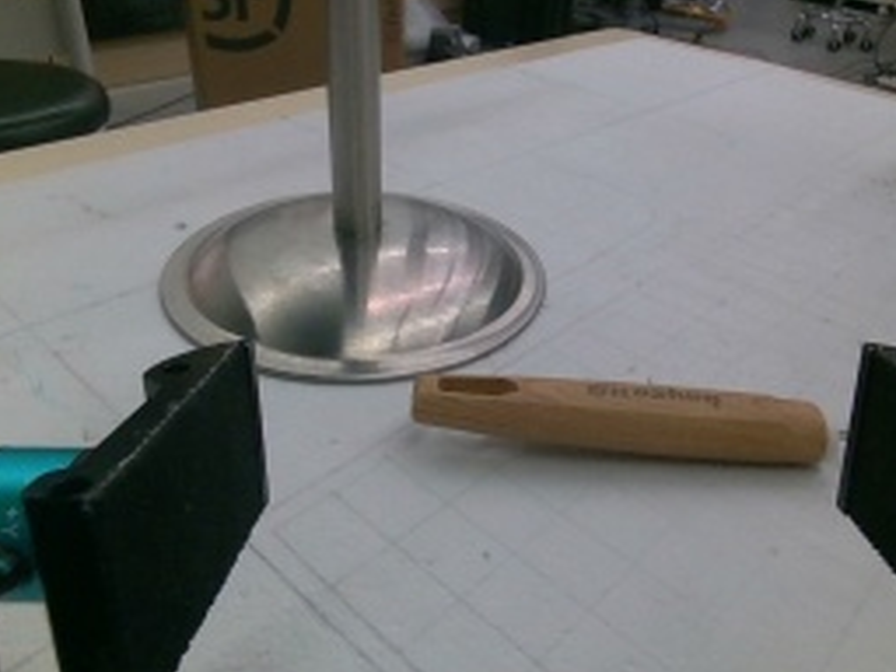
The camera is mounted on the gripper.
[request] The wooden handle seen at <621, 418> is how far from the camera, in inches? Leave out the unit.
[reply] 8
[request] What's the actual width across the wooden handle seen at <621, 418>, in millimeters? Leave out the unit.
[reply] 20
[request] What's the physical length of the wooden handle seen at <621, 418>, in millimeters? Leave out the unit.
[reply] 122
